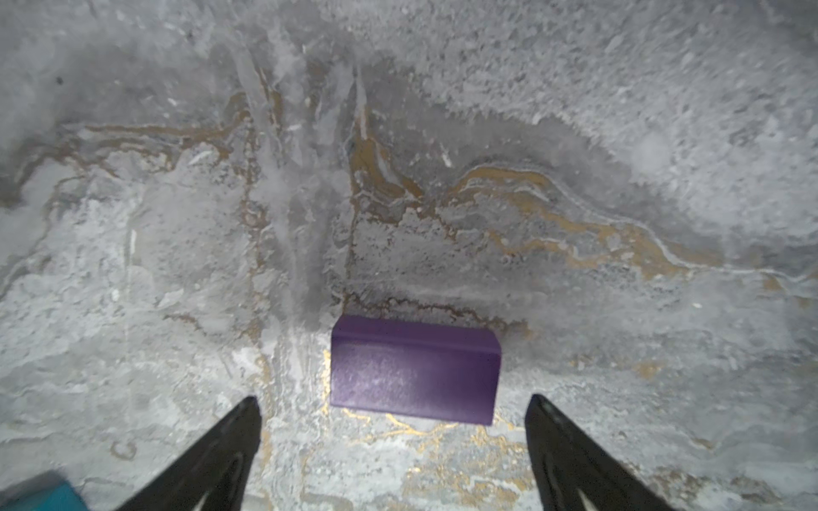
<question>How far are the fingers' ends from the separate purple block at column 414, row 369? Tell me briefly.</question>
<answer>It's 0.6 in.</answer>
